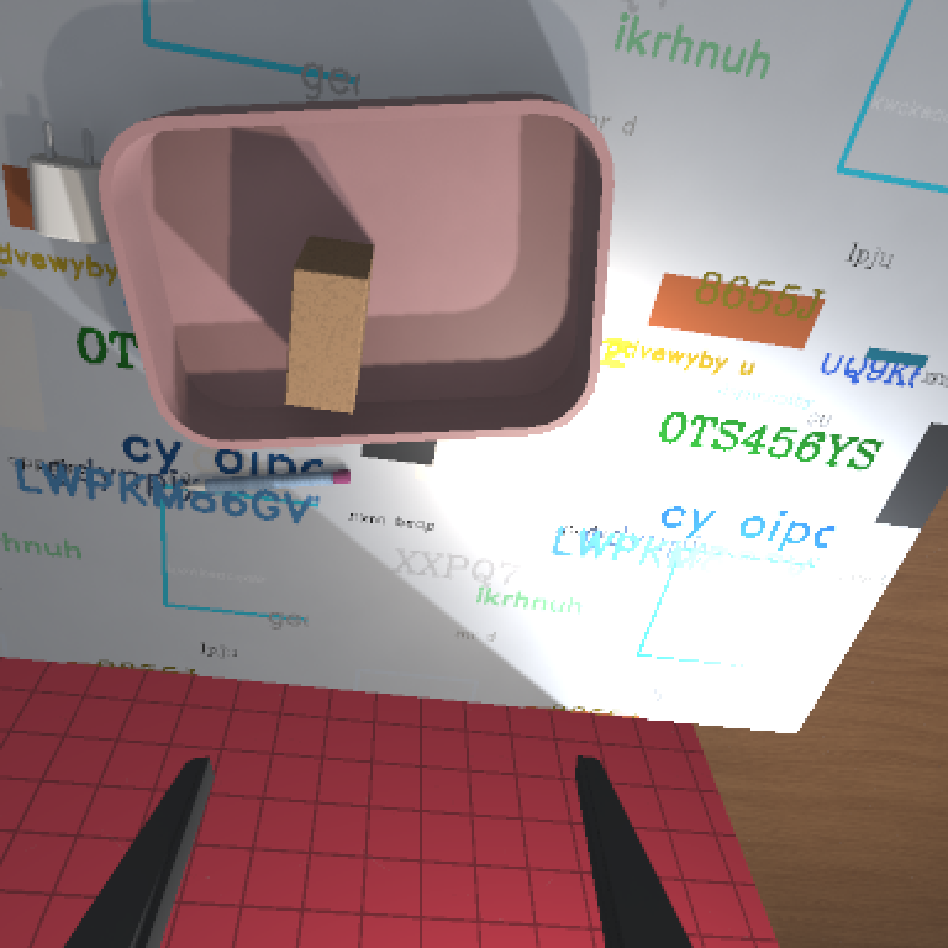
(1) For alignment with the pen, would you move the gripper left or right? Tell me briefly.
Solution: Left!
(2) Please tell me if, in the camera image, the end effector must shift up or down to be aimed at the plug. Answer in a sentence.
Solution: The answer is up.
(3) How far forward of the tool tip is the box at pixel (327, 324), along the tool axis in mm? Answer in a sentence.
Solution: That'd be 275 mm.
(4) Lateral shift needed to align the end effector with the plug in mm? Answer in a sentence.
Solution: I'd say 185 mm left.
(5) Align with the box: left or right? Answer in a sentence.
Solution: Pretty sure it's left.
(6) gripper to the spot at pixel (709, 183): go left or go right? Tell me briefly.
Solution: Should be right.
(7) With a tolerance of 39 mm, is the gripper pointed at the spot at pixel (519, 408)?
Solution: No
